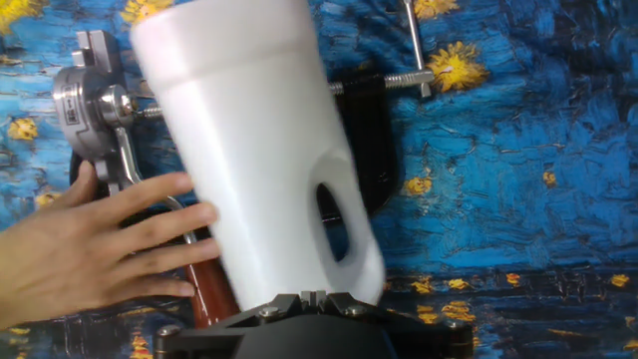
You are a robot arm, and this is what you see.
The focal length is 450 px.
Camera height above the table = 421 millimetres
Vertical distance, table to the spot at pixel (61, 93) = 79 millimetres
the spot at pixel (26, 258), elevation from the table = 125 millimetres
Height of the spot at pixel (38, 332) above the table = 0 millimetres
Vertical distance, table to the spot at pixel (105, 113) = 64 millimetres
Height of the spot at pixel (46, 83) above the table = 0 millimetres
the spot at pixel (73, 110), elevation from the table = 81 millimetres
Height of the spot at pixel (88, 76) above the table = 64 millimetres
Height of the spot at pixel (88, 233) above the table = 116 millimetres
